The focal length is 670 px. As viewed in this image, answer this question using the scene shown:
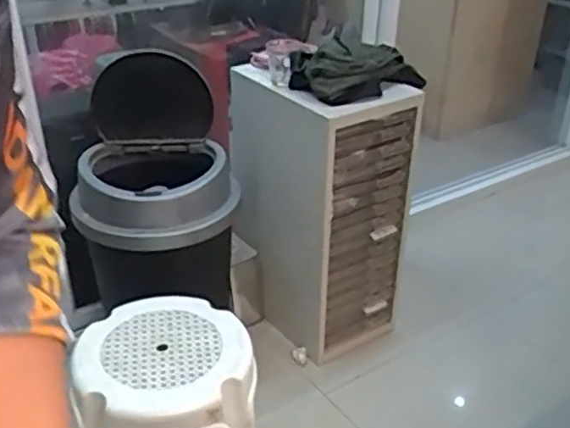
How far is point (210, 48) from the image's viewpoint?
2005 millimetres

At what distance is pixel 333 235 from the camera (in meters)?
1.641

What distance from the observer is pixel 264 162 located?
1.727 m

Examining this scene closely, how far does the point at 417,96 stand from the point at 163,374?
86.9 centimetres

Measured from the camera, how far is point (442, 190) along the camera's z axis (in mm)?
2669

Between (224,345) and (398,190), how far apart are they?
0.698 m

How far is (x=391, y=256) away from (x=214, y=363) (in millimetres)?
778

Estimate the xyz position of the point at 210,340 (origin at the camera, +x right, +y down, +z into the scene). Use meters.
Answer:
(-0.136, 0.229, 1.208)

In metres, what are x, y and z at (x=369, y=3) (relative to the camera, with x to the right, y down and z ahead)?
(0.237, -0.587, 1.941)

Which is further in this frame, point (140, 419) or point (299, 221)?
point (299, 221)

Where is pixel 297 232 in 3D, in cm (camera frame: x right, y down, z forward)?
(3.2, 4.8, 170.1)

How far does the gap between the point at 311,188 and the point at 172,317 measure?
487 mm

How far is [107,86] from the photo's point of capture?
5.234ft

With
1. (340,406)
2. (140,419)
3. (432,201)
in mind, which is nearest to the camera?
(140,419)

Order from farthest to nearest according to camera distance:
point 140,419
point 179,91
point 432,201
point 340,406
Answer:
1. point 432,201
2. point 340,406
3. point 179,91
4. point 140,419

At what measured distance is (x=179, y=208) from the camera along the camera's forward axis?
1427mm

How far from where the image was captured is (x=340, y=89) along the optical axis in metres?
1.511

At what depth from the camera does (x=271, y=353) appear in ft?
6.026

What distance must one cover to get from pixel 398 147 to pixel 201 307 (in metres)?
0.633

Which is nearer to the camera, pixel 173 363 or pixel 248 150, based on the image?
pixel 173 363

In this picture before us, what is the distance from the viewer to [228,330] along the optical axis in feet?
4.081

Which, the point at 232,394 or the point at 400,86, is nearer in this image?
the point at 232,394

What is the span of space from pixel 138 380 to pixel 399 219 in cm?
91.1
